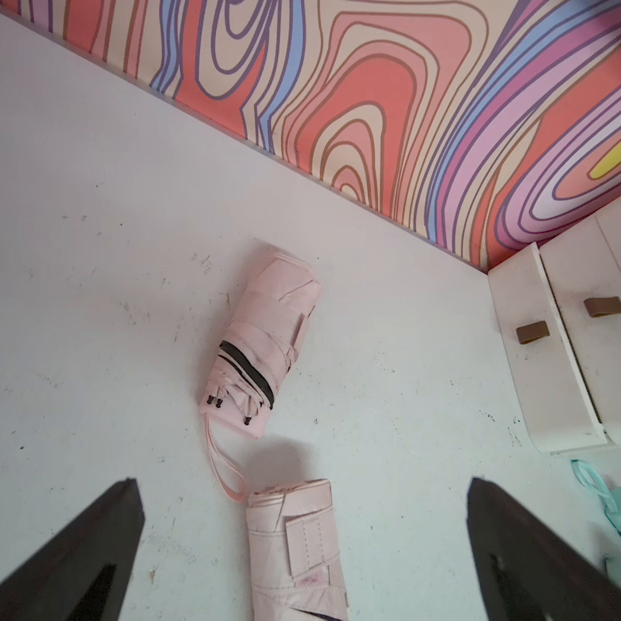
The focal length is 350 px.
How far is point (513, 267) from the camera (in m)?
0.534
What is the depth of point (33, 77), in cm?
33.4
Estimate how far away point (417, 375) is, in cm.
40.2
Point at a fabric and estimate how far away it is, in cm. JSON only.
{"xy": [297, 578], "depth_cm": 21.8}
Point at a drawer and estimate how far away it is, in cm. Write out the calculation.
Pixel: (556, 406)
Endpoints: (504, 262), (572, 448)
Apparent size = √((572 − 504)² + (448 − 262)²) = 198 px
Actual size ≈ 25.8 cm
Distance from the camera = focal length × actual size / apparent size = 350 × 25.8 / 198 = 45.6 cm
